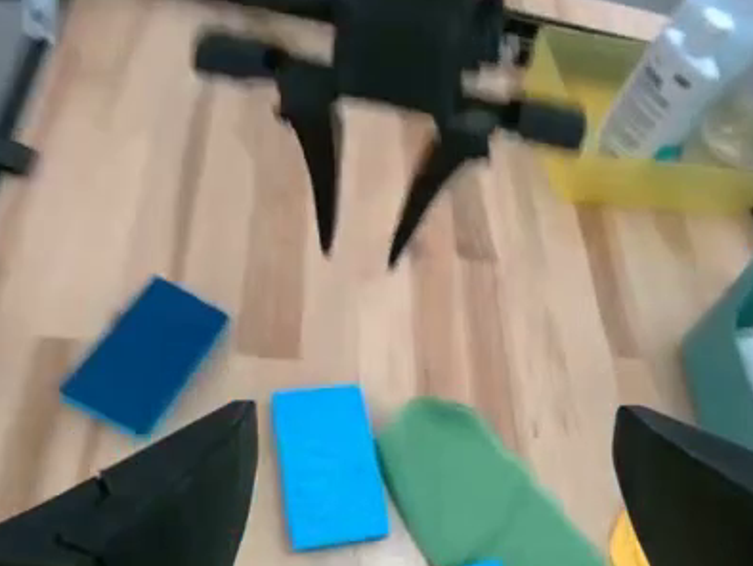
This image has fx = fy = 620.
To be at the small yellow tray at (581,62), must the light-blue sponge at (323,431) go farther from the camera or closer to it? farther
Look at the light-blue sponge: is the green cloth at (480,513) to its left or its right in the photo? right
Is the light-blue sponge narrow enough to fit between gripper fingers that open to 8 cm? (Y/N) Y
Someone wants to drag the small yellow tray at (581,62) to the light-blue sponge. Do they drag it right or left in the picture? left
